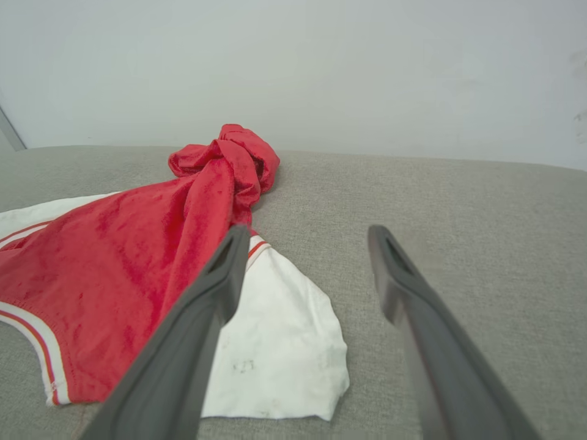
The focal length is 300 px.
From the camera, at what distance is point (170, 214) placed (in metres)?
0.308

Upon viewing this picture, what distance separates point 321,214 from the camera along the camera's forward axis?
0.323 meters

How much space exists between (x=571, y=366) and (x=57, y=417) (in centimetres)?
34.9

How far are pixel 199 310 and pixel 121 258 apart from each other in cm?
24.0

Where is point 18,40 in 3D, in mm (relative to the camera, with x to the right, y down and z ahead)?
(-663, -433, 692)

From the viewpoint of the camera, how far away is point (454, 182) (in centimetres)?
36.7

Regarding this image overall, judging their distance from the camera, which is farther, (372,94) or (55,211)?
(372,94)

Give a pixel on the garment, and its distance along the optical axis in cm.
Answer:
(128, 256), 27.8 cm

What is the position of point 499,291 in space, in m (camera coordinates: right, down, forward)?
(0.168, 0.059, 0.234)

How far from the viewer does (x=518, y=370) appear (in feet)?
0.615

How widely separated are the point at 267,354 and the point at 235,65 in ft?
1.881

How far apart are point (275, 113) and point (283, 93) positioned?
4.7 centimetres

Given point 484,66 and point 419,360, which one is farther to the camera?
point 484,66

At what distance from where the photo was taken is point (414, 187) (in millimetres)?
358

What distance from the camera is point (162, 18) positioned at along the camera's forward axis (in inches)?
22.85

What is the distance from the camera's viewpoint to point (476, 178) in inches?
14.67

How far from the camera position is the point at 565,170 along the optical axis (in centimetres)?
39.4
